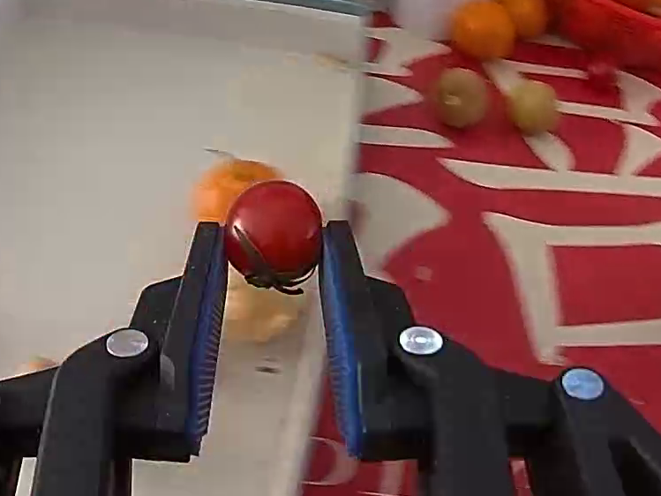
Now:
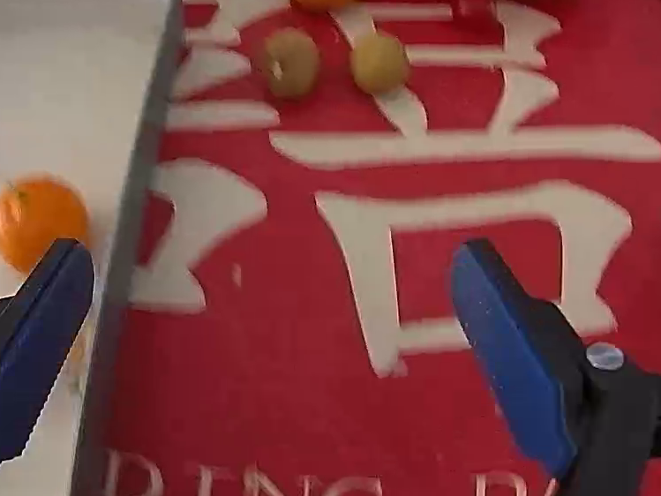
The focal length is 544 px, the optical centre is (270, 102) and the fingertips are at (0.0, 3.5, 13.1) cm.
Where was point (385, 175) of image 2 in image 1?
[540, 201]
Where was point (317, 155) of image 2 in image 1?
[485, 179]
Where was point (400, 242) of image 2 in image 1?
[555, 257]
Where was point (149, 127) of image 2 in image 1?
[352, 138]
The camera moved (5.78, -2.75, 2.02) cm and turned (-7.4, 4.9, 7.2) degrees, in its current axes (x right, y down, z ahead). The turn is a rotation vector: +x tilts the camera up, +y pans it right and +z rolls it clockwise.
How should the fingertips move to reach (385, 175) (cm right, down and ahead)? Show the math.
Match in image 1: (540, 201)
Lens distortion: too large to triangulate
Depth ≈ 20.7 cm
Right of the camera = (x - centre x) · depth / focal length = (385 - 270) · 20.7 / 544 = 4.4 cm
Down from the camera = (y - centre y) · depth / focal length = (175 - 102) · 20.7 / 544 = 2.8 cm
Offset = (right, down, depth) - fingertips = (4.4, 2.8, 20.7) - (0.0, 3.5, 13.1) = (4.4, -0.7, 7.6) cm
If I closed now, would that point be between the fingertips? no
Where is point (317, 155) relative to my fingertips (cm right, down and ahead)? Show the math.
Match in image 1: (485, 179)
Lens distortion: too large to triangulate
Depth ≈ 21.3 cm
Right of the camera = (x - centre x) · depth / focal length = (317 - 270) · 21.3 / 544 = 1.8 cm
Down from the camera = (y - centre y) · depth / focal length = (155 - 102) · 21.3 / 544 = 2.1 cm
Offset = (right, down, depth) - fingertips = (1.8, 2.1, 21.3) - (0.0, 3.5, 13.1) = (1.8, -1.4, 8.2) cm
If I closed now, would that point be between the fingertips? no
